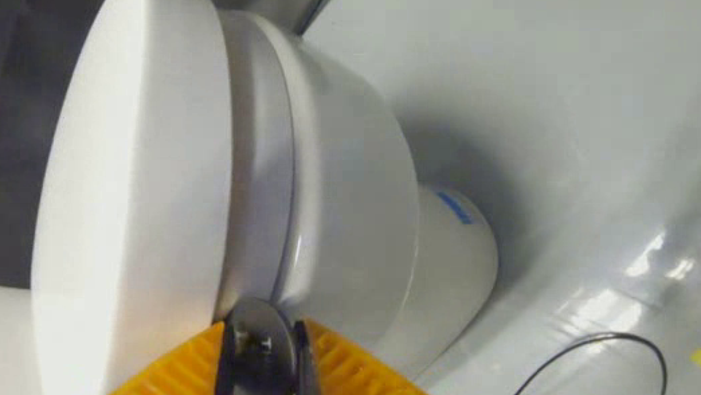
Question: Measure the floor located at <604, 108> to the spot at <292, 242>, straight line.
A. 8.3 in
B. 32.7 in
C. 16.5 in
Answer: C. 16.5 in

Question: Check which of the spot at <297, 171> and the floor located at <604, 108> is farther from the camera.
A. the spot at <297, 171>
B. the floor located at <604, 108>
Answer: B. the floor located at <604, 108>

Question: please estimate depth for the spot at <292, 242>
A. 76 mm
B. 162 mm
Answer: B. 162 mm

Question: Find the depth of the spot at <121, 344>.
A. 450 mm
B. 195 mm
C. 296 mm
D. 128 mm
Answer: D. 128 mm

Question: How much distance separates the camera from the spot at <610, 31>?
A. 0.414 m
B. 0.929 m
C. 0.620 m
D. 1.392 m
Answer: A. 0.414 m

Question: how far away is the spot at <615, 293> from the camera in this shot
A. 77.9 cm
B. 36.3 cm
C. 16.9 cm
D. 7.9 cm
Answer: B. 36.3 cm

